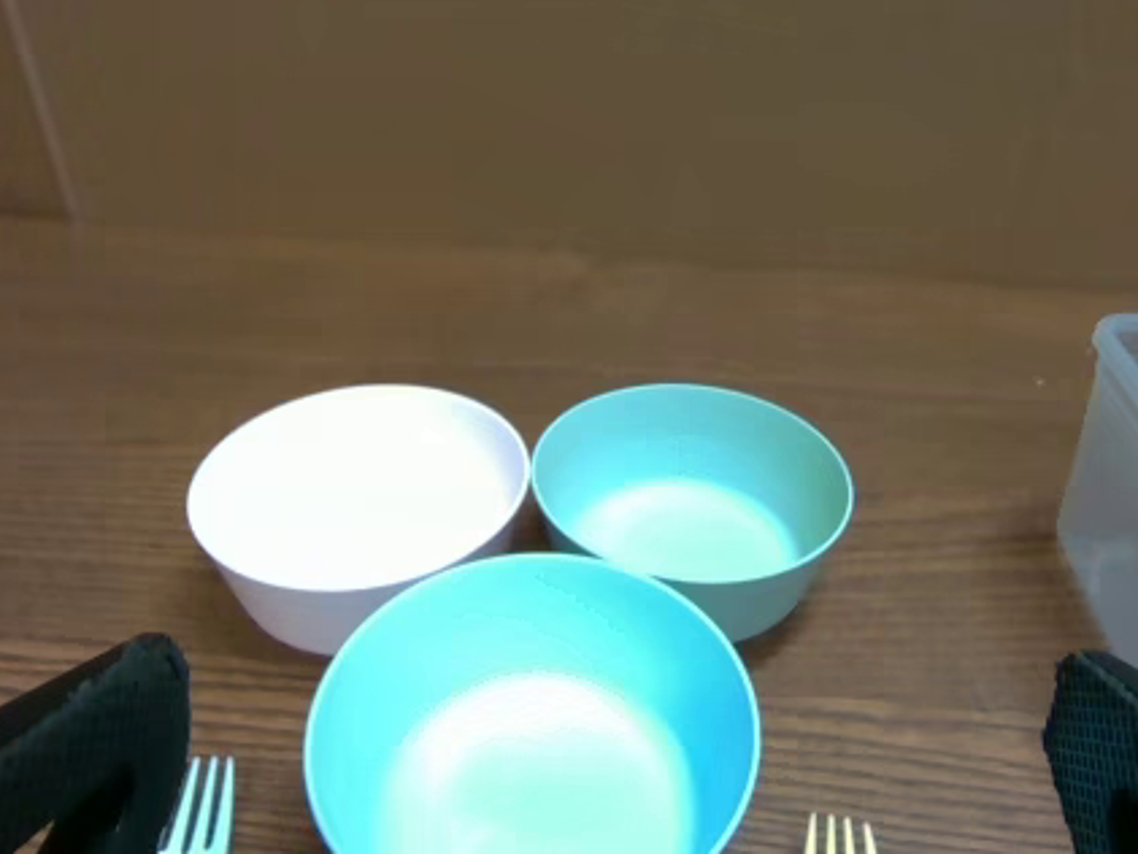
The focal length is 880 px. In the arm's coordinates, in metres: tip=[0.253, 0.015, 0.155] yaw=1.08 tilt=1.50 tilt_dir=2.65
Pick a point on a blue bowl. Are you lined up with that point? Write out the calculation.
Blue bowl: pixel (531, 722)
Spot straight below the gripper: below the picture
Error right in the picture ≈ -0.021 m
Error up in the picture ≈ 0.119 m
Picture right, in the arm's axes = (cos(yaw), sin(yaw)) = (cos(1.08), sin(1.08)) = (0.471, 0.882)
Picture up, in the arm's axes = (-sin(yaw), cos(yaw)) = (-0.882, 0.471)
Move = error right × picture right + error up × picture up = -0.021 × (0.471, 0.882) + 0.119 × (-0.882, 0.471) = (-0.115, 0.038) m
New position = tip + move = (0.253, 0.015) + (-0.115, 0.038) = (0.138, 0.053) m
Distance to move = √((-0.115)² + 0.038²) = 0.121 m
Lined up (within 0.02 m)? 0.121 ≥ 0.02, so no
